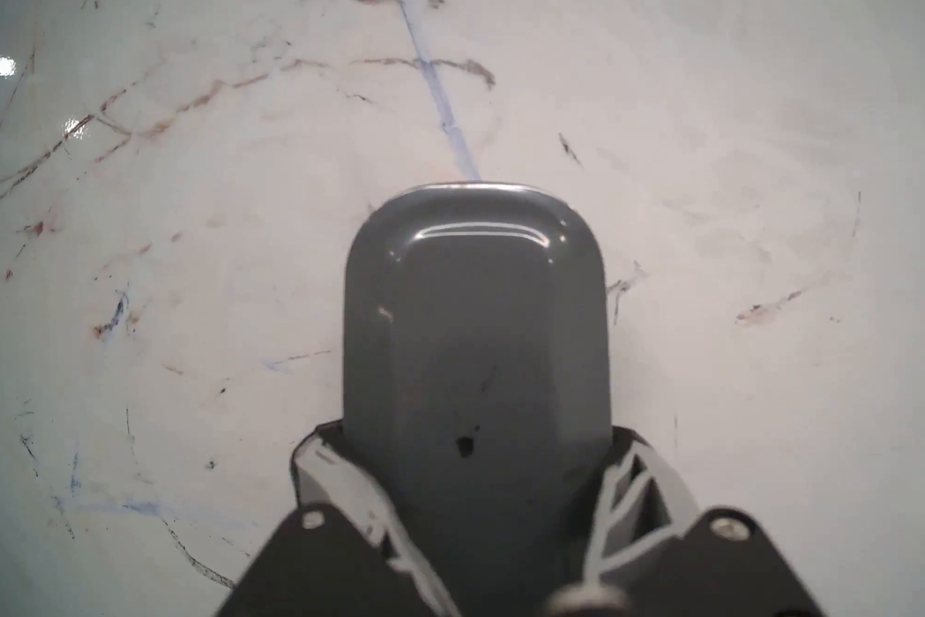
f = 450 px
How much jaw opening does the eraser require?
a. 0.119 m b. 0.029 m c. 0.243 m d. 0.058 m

d

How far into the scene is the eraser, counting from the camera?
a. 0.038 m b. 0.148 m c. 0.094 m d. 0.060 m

c

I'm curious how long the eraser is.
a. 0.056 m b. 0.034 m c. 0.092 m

c

